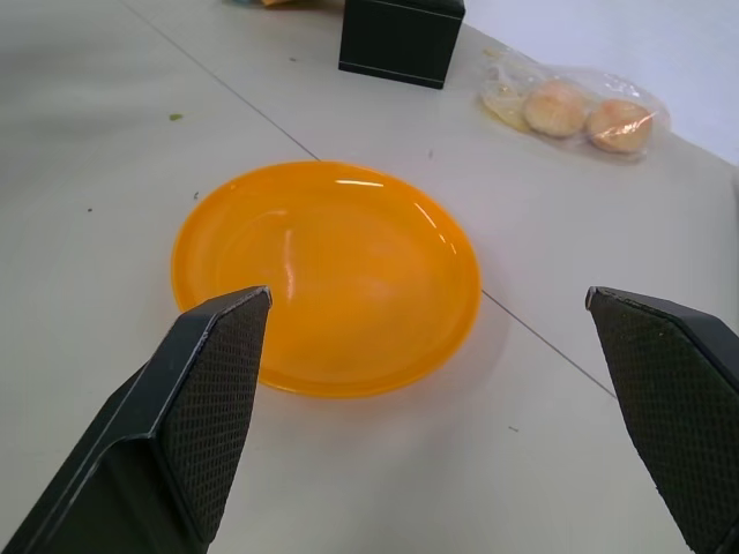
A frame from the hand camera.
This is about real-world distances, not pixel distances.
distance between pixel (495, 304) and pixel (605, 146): 30.1 cm
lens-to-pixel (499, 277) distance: 34.6 cm
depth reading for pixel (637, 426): 8.3 cm
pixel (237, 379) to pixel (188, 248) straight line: 22.8 cm
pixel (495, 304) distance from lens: 32.5 cm
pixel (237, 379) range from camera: 8.1 cm
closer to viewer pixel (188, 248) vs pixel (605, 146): Pixel (188, 248)
